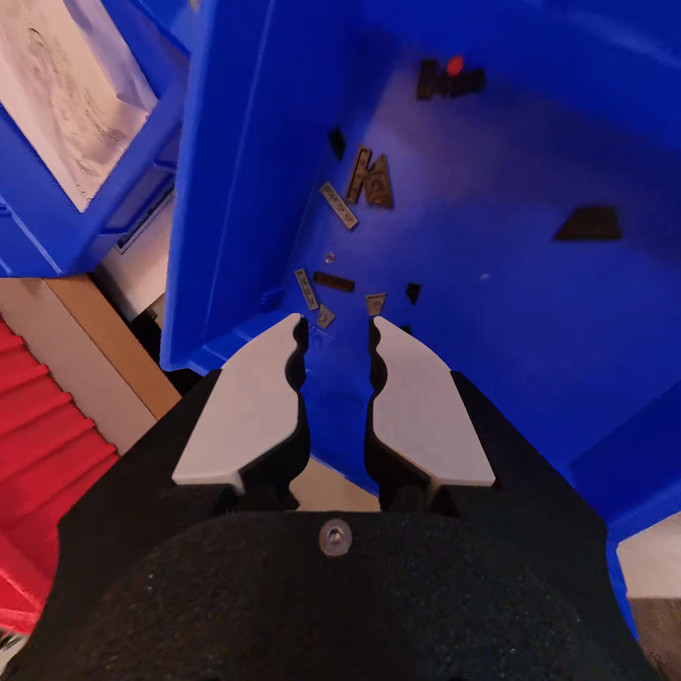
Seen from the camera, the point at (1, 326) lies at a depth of twenty-six centimetres.
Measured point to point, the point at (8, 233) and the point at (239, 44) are twenty-four centimetres apart.
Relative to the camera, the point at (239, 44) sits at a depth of ten centimetres.
